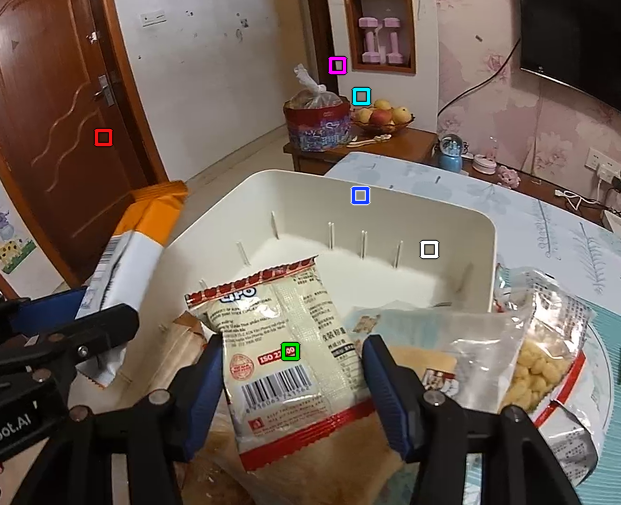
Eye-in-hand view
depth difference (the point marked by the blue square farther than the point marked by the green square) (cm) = 16
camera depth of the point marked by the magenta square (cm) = 110
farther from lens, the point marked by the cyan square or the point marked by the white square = point marked by the cyan square
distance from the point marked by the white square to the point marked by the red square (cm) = 187
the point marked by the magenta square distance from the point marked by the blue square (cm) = 113
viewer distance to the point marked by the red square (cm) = 133
